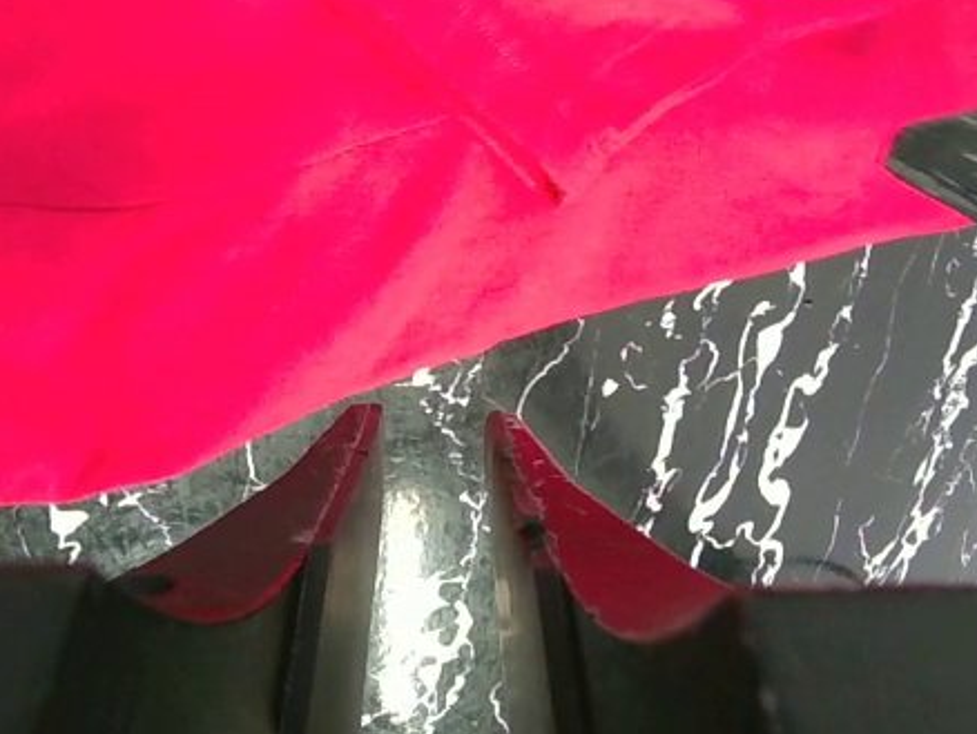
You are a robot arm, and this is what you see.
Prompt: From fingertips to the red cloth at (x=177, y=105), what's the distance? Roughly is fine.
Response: The Euclidean distance from the gripper fingertips to the red cloth is 8 cm.

